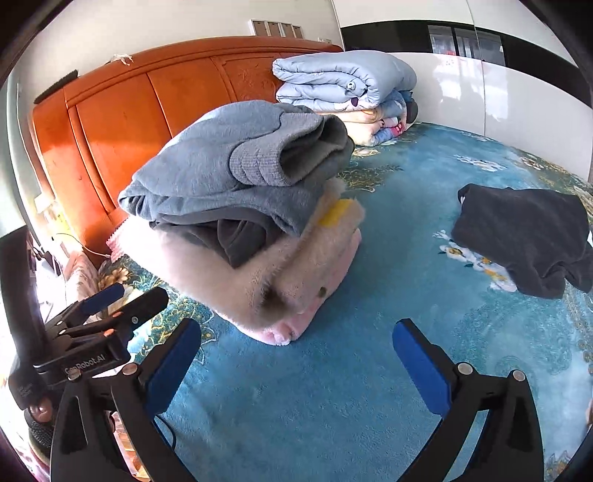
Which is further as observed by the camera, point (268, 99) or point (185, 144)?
point (268, 99)

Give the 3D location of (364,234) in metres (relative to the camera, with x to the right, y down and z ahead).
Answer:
(0.125, -0.038, 0.397)

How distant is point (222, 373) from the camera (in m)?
0.24

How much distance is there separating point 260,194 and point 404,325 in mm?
122

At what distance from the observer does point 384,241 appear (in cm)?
37.0

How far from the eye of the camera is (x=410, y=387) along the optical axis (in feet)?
0.61

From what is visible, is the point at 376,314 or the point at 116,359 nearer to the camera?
the point at 116,359

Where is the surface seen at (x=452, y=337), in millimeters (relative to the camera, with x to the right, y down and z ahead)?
(189, 98, 213)

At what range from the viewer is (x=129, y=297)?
366mm

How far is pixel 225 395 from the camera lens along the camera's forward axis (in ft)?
0.71

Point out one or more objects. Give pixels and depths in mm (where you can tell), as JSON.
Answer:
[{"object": "fluffy pink-cream garment", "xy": [297, 274], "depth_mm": 176}, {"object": "loose dark garment", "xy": [526, 237]}, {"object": "orange wooden headboard", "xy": [122, 111], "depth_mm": 426}, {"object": "grey-blue sweatshirt", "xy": [222, 174], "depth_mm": 146}, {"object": "dark grey garment", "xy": [237, 237], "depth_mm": 160}]

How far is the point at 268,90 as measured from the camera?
2.526 feet

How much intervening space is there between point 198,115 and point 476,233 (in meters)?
0.83

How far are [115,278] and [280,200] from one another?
0.51 metres

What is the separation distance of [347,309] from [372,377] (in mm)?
98

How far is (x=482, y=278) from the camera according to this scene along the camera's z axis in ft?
0.85

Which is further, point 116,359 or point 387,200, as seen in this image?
point 387,200

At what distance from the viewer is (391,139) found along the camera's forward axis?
873 mm
